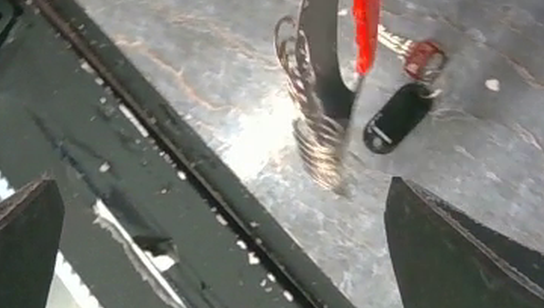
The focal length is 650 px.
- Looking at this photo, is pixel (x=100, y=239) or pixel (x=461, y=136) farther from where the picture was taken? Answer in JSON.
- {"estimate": "pixel (x=100, y=239)"}
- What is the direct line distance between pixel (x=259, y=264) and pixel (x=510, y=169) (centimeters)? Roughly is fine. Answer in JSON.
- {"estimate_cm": 16}
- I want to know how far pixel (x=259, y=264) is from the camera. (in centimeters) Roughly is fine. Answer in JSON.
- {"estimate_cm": 43}
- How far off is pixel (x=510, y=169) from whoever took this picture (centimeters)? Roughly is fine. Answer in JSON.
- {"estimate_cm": 37}
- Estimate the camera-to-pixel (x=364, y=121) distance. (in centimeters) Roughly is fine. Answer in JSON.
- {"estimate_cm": 40}
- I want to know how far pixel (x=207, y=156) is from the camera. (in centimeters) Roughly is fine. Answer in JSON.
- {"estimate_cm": 44}
